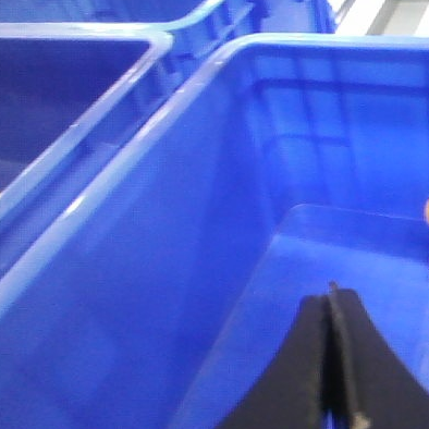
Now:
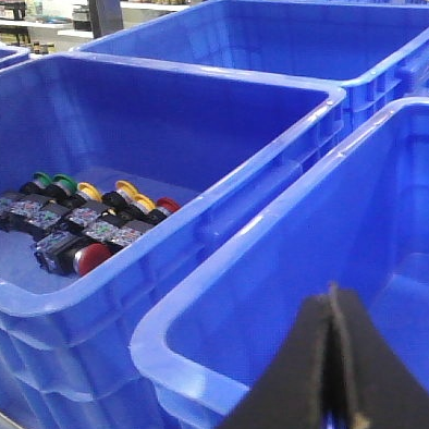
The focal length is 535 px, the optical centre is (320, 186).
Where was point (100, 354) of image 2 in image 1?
out of view
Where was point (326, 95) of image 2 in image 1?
[147, 45]
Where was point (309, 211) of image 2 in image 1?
[113, 219]
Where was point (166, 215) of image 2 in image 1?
hidden
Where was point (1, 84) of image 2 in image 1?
out of view
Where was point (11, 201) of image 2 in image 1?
out of view
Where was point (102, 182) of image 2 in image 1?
out of view
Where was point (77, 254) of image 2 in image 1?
out of view
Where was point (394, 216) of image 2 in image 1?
[260, 174]
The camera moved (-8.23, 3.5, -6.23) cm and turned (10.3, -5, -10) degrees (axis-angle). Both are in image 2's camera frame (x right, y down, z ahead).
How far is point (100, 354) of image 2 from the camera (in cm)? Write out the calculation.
Same point in image 1: out of view, so can't triangulate
Depth by eye ≈ 29.9 cm
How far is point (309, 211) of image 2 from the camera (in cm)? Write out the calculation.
Same point in image 1: (113, 219)
Lens distortion: small
Without the rotation = (113, 219) rotated by (-10.3, 5, 10) degrees = (150, 282)
Shift in x = 150 − 309 = -159 px
Pixels from centre = 150 − 320 = -170 px
Depth = (focal length × move right − pixels from centre × move ahead) ÷ shift = (535 × (-8.23) − (-170) × (-6.23)) ÷ (-159) = (-4403.05 − 1059.1) ÷ (-159) = -5462.15 ÷ (-159) = 34.4 cm
